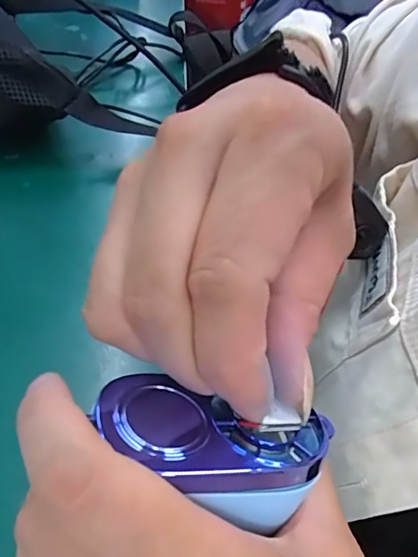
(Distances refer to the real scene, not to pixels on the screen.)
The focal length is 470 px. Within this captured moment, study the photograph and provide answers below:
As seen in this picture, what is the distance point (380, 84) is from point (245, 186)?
0.196 m

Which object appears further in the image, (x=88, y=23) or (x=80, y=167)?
(x=88, y=23)

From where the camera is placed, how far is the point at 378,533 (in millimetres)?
161

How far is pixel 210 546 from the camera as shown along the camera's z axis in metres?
0.101

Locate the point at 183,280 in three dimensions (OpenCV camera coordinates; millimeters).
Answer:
(-7, 1, 115)

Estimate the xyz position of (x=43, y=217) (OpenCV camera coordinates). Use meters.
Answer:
(-0.123, -0.044, 0.343)

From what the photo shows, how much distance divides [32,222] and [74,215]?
0.031m

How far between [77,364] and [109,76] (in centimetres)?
33.7

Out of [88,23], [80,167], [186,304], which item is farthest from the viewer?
[88,23]

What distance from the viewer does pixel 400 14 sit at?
0.941 feet

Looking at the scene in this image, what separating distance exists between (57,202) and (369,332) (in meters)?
0.256

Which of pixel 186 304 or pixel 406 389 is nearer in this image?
pixel 186 304

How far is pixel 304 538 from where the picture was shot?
0.131 m

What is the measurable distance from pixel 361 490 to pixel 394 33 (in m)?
0.241

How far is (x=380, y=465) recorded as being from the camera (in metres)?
0.165

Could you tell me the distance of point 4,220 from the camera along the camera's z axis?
1.103ft

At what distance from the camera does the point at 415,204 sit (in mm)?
230

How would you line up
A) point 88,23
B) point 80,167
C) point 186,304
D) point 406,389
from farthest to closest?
point 88,23 → point 80,167 → point 406,389 → point 186,304

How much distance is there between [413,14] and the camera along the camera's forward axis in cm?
27.9

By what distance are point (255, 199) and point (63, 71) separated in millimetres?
317

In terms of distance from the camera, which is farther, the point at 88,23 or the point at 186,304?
the point at 88,23

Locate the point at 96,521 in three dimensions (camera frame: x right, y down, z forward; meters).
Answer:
(-0.024, 0.052, 0.095)

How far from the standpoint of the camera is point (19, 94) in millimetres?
353
